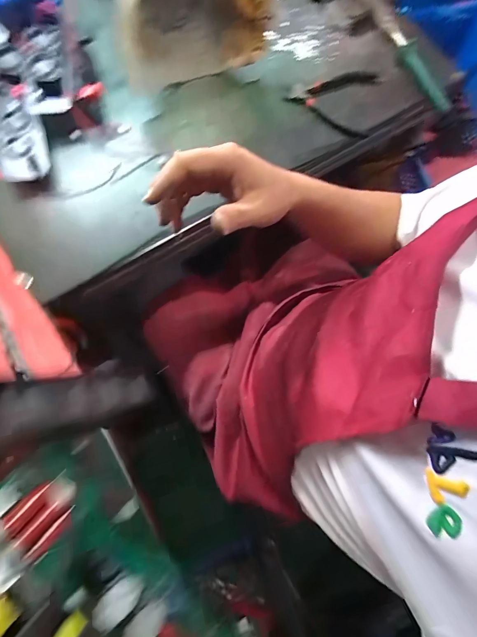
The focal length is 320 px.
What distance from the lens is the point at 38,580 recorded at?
133 mm

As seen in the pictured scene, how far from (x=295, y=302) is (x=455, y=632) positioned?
396 mm

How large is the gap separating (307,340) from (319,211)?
0.538 ft

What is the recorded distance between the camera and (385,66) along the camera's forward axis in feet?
1.805

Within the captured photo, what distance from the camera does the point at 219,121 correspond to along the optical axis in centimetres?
51.7

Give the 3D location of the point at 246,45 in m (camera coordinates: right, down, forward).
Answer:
(0.012, -0.435, 0.504)

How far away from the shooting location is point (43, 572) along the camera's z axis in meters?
0.136

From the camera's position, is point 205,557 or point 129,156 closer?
point 129,156

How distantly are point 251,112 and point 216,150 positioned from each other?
0.305 metres

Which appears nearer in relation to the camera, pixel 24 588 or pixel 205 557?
pixel 24 588

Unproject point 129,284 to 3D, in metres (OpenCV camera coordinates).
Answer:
(-0.168, -0.053, 0.489)

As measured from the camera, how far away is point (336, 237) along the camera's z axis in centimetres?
43.1

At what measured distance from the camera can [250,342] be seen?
1.690 ft

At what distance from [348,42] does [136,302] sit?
0.596 m

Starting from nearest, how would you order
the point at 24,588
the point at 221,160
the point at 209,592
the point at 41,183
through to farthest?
1. the point at 24,588
2. the point at 221,160
3. the point at 41,183
4. the point at 209,592

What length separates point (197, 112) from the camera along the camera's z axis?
0.517m

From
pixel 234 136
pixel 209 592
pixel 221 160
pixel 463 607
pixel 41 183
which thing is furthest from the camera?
pixel 209 592

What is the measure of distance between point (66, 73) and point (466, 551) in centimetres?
67.1

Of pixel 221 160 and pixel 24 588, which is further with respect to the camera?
pixel 221 160

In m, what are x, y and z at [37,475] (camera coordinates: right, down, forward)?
(-0.100, 0.078, 0.157)

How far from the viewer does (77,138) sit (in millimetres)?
482

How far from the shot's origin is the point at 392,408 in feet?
0.686
